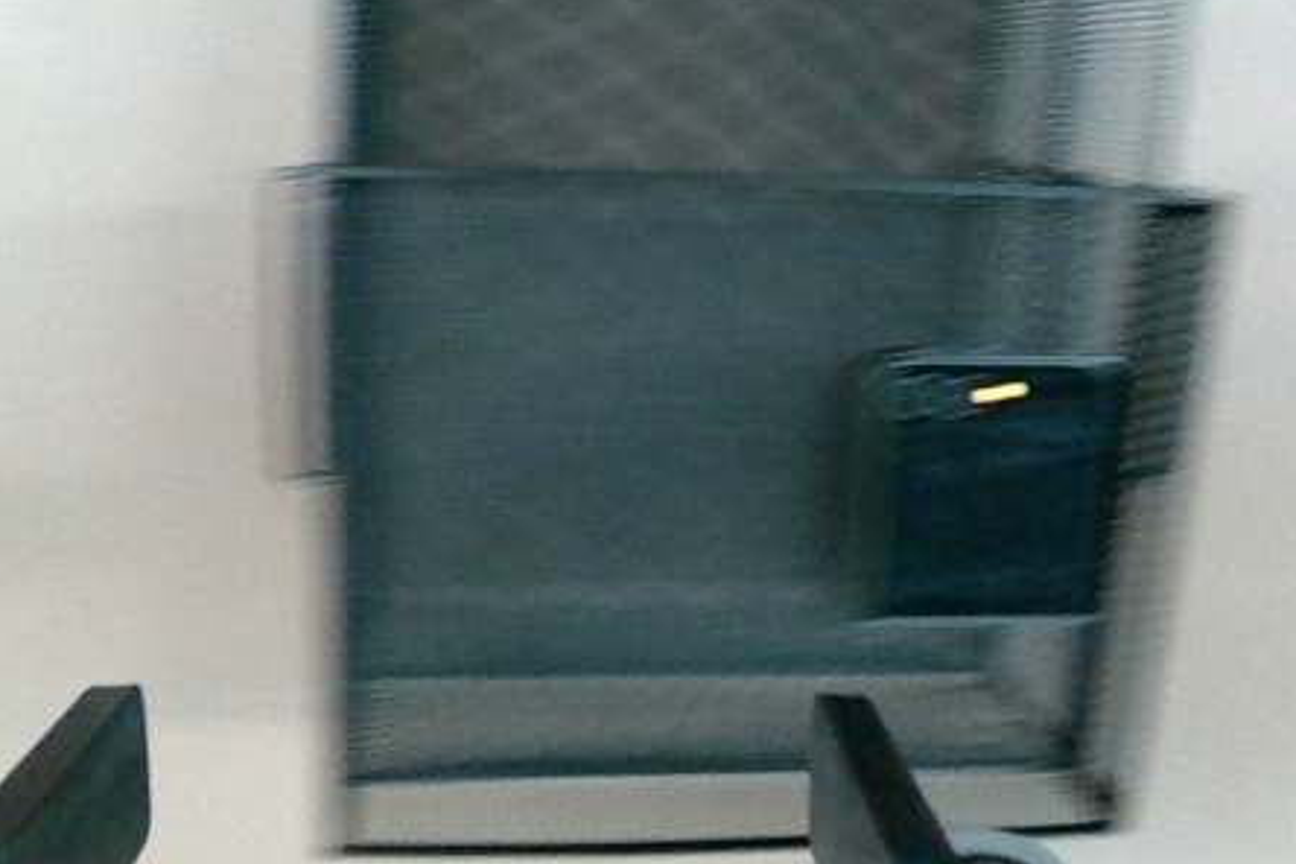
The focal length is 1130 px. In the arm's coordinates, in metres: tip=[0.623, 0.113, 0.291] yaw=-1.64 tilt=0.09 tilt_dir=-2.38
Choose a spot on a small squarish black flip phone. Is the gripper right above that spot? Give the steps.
Small squarish black flip phone: pixel (993, 486)
Spot straight below the gripper: (479, 334)
Gap right in the image ≈ 0.152 m
Gap up in the image ≈ -0.025 m
Image right, in the arm's axes = (cos(yaw), sin(yaw)) = (cos(-1.64), sin(-1.64)) = (-0.069, -0.998)
Image up, in the arm's axes = (-sin(yaw), cos(yaw)) = (0.998, -0.069)
Move = gap right × image right + gap up × image up = 0.152 × (-0.069, -0.998) + (-0.025) × (0.998, -0.069) = (-0.035, -0.150) m
New position = tip + move = (0.623, 0.113) + (-0.035, -0.150) = (0.588, -0.037) m
Distance to move = √((-0.035)² + (-0.150)²) = 0.154 m
Lined up (within 0.02 m)? 0.154 ≥ 0.02, so no
